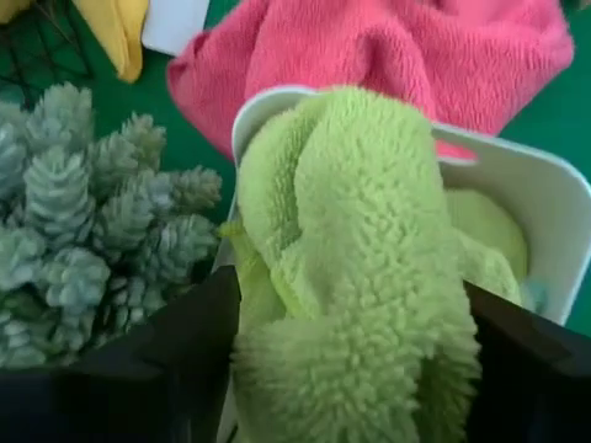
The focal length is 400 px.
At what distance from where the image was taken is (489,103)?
20.1 centimetres

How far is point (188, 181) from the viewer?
17.3 centimetres

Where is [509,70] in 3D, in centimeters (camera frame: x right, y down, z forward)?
(10.4, -7.4, 19.6)

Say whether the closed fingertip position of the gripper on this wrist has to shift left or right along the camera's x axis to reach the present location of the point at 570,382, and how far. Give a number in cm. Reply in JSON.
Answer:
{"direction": "right", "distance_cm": 3.0}

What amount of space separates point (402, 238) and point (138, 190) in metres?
0.105

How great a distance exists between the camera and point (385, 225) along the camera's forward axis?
0.077 metres

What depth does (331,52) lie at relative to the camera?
8.06 inches

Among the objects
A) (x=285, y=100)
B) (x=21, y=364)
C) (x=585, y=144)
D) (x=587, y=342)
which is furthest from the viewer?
(x=585, y=144)

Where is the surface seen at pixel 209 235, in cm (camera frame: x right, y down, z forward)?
(-3.3, 0.5, 15.2)

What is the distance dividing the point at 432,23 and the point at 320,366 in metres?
0.198

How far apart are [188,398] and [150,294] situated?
0.282ft

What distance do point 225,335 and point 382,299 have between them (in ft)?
0.118

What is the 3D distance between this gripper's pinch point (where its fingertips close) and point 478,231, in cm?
10.1

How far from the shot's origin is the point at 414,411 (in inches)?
2.68

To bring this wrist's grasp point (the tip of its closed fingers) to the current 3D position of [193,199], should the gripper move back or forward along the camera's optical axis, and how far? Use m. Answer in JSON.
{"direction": "forward", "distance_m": 0.063}

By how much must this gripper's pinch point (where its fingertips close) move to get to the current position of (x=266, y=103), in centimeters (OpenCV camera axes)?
(-1.9, -6.5, 4.7)

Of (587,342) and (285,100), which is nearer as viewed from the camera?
(587,342)

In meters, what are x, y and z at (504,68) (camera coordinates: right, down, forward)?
(0.102, -0.075, 0.196)

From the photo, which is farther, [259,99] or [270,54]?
[270,54]

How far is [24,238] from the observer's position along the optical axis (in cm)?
12.1

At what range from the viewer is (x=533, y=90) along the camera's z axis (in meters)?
0.196

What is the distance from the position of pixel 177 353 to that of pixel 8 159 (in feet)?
0.342

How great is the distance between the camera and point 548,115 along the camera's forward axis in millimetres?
223

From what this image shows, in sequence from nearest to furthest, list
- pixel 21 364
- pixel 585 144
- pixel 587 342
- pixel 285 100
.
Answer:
pixel 587 342, pixel 21 364, pixel 285 100, pixel 585 144

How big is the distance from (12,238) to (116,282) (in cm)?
3.5

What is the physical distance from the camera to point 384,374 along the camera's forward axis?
66 mm

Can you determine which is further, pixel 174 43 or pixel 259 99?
pixel 174 43
